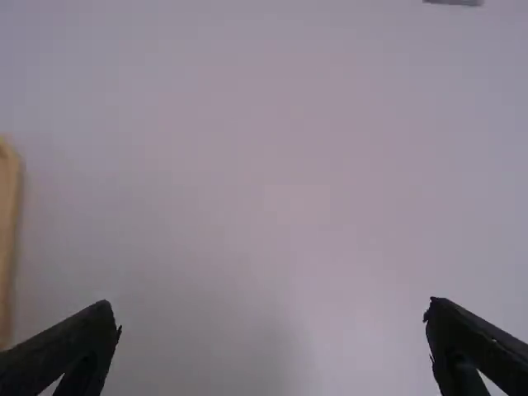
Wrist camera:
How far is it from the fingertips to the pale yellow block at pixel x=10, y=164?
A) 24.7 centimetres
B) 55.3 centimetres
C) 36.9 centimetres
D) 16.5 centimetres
D

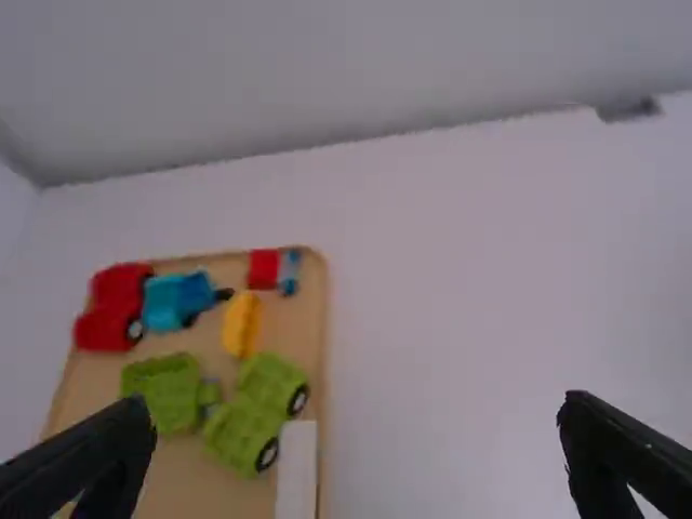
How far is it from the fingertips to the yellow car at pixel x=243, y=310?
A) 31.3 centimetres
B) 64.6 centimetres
A

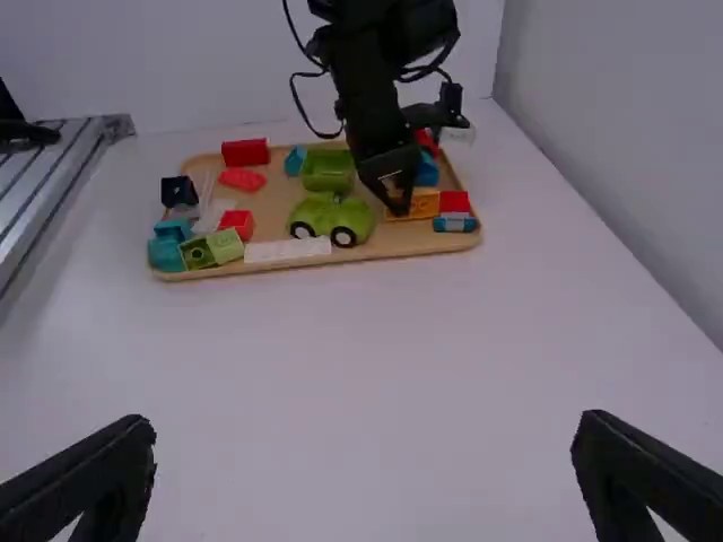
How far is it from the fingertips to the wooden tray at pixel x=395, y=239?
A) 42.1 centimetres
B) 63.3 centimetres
A

